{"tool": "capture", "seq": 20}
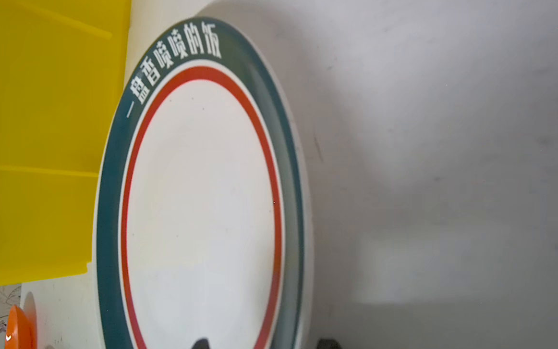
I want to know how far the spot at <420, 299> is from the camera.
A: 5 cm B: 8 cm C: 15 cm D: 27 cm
B
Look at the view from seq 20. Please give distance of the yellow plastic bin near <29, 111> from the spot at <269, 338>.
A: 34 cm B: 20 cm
B
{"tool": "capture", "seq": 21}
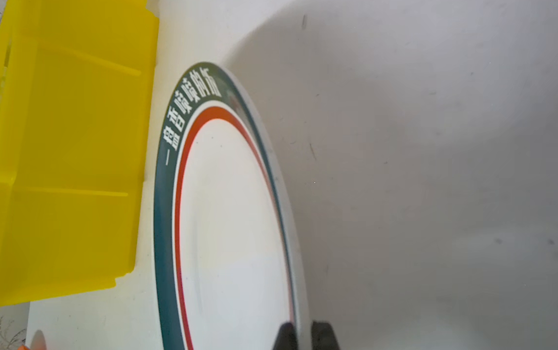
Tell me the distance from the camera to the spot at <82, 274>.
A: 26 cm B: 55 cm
A
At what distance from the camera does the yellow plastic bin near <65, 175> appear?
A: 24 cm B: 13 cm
A
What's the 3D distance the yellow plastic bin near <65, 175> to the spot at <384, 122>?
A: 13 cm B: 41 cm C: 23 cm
C
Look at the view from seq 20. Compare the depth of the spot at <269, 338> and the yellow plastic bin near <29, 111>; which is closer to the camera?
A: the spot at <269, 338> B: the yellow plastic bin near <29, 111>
A
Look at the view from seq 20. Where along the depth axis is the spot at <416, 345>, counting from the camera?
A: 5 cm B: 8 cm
B
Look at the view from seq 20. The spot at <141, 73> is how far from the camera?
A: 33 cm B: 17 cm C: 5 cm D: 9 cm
B
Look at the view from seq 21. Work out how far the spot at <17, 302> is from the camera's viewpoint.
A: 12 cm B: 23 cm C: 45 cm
B
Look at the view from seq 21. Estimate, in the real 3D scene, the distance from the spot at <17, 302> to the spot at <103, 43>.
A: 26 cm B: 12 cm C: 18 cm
C
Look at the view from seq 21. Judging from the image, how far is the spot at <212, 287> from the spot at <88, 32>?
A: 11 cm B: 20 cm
B
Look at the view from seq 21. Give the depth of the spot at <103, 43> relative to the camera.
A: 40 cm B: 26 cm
B
